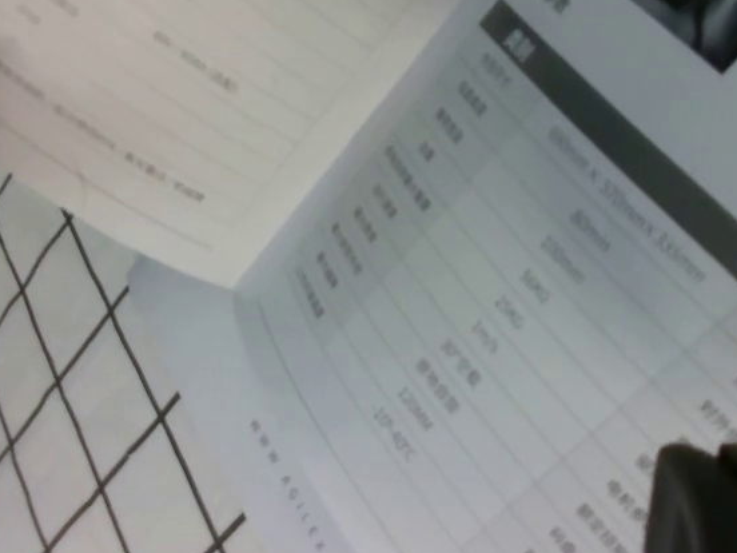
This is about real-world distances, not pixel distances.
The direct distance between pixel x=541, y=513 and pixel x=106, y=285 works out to 197 mm.
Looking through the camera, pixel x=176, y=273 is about 277 mm away.
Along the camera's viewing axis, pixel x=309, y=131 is 226 mm out.
